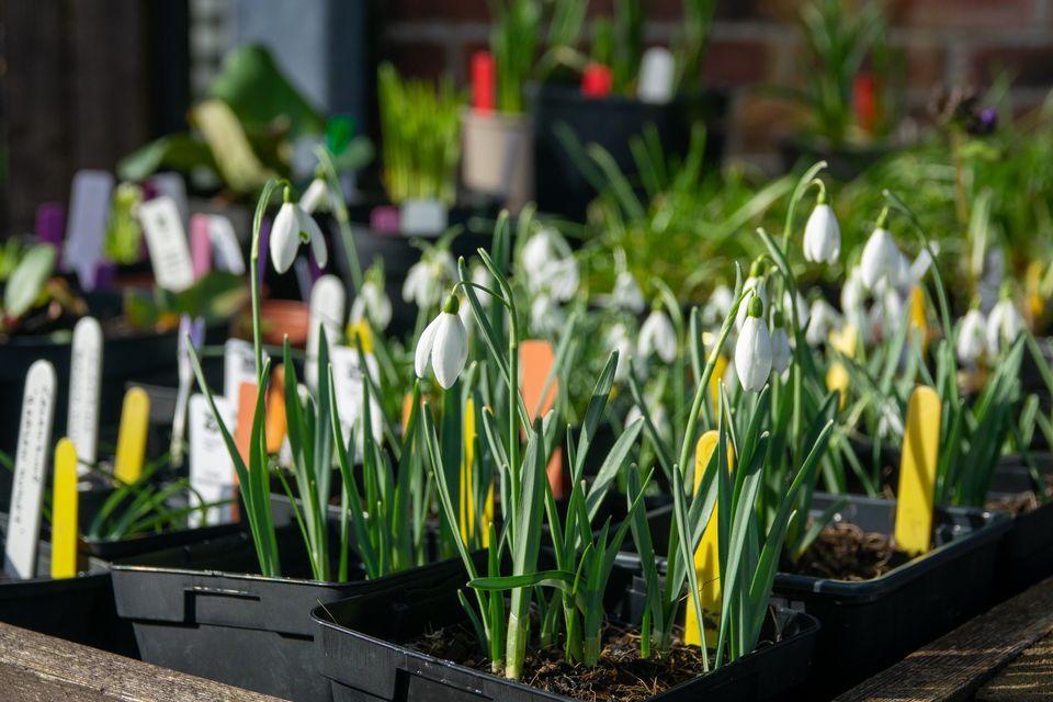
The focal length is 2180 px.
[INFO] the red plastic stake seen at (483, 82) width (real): 0.02 meters
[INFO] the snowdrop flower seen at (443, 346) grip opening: 0.02 meters
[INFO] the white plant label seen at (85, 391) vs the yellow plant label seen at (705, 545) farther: the white plant label
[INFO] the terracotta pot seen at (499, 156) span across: 0.09 meters
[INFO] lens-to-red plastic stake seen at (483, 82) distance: 1.89 meters
